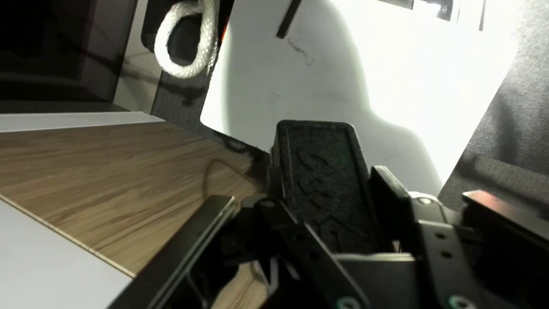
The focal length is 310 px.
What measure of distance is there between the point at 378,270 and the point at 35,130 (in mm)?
1116

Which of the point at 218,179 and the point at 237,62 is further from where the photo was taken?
the point at 218,179

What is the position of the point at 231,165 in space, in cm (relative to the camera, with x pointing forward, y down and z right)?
(118.7, 4.3, -16.0)

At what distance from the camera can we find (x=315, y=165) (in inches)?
6.57

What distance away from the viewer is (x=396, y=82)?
1.123ft

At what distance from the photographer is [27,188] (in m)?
0.629

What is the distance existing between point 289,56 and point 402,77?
0.427 feet

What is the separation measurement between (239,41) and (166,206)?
0.487 m

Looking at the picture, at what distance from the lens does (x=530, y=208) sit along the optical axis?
41.70 inches

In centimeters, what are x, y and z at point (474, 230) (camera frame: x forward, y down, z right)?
(11.6, 2.8, 7.4)

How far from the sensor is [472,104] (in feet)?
1.052

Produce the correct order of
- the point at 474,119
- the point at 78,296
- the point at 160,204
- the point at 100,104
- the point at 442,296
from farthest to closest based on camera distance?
the point at 100,104 → the point at 160,204 → the point at 78,296 → the point at 474,119 → the point at 442,296

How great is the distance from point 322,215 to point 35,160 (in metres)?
0.838

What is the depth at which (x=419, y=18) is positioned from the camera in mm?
326

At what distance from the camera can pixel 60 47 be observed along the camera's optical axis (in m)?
1.436

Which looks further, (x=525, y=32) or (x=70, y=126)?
(x=70, y=126)

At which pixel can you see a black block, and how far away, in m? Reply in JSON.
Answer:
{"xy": [321, 171], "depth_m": 0.164}

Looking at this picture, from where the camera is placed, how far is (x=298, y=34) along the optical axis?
0.368 meters
